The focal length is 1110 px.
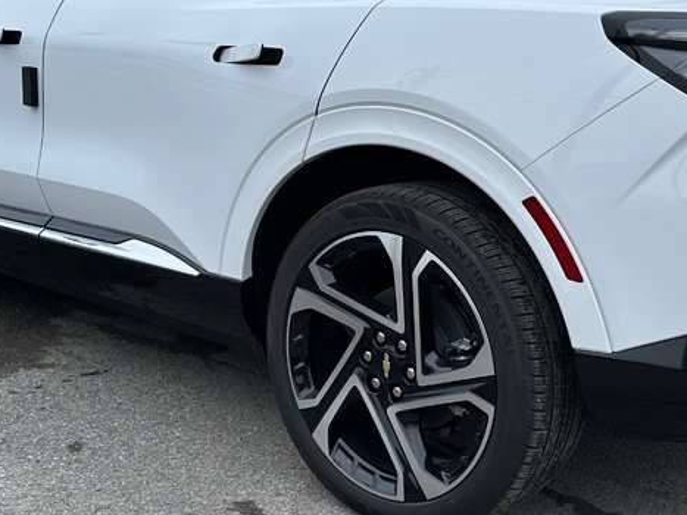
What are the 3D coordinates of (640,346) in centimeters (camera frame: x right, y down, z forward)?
(61, 18, 224)

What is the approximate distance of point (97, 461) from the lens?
3.14m

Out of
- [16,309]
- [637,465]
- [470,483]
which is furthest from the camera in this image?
[16,309]

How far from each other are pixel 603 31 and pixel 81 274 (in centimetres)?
188

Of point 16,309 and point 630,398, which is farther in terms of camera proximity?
point 16,309

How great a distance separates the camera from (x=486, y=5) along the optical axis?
7.90 feet

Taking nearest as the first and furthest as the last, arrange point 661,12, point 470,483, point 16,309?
point 661,12
point 470,483
point 16,309

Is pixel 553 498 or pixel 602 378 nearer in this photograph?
pixel 602 378

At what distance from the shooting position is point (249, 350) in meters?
3.14

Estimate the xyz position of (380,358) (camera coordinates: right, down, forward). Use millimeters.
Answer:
(90, 242, 2674)

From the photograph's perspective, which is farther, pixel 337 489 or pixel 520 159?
pixel 337 489

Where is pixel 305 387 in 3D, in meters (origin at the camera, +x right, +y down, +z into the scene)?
(-0.10, 0.34, 2.89)

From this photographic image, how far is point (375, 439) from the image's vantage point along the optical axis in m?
2.82

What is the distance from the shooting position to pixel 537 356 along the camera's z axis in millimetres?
2369

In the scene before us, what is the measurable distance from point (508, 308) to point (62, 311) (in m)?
2.59

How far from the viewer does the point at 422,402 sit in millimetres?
2599

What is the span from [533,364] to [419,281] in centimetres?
34

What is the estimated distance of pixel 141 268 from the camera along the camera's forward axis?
10.5 feet

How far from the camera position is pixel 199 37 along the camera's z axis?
9.72 feet

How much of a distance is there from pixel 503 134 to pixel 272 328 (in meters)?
0.90

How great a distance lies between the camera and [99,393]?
3646 millimetres

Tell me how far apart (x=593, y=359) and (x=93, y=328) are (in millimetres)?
2498

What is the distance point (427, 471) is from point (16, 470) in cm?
116
